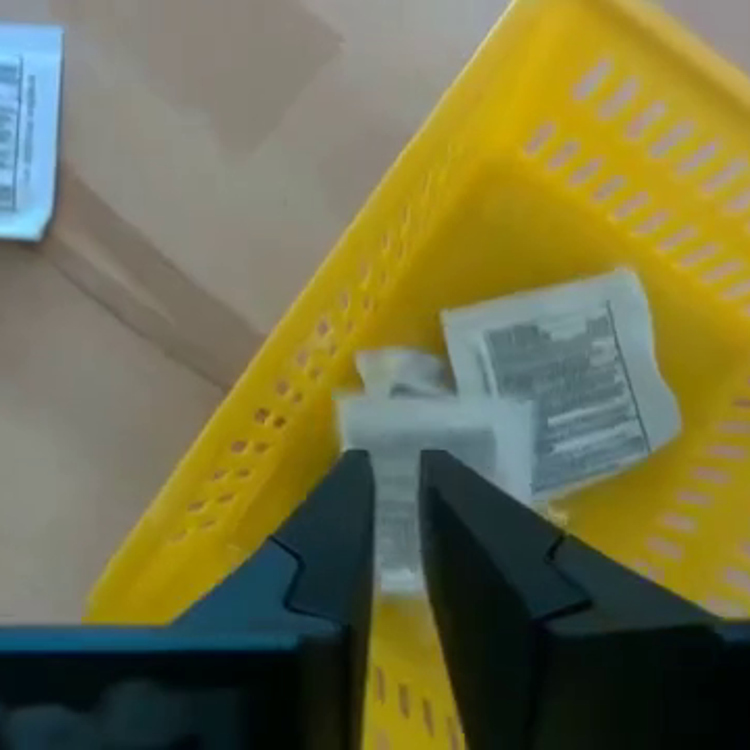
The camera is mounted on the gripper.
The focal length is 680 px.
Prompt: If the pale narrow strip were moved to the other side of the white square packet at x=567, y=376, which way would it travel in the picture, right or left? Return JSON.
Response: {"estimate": "right"}

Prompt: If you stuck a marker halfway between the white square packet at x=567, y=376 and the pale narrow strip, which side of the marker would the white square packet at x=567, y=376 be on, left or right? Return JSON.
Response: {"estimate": "right"}

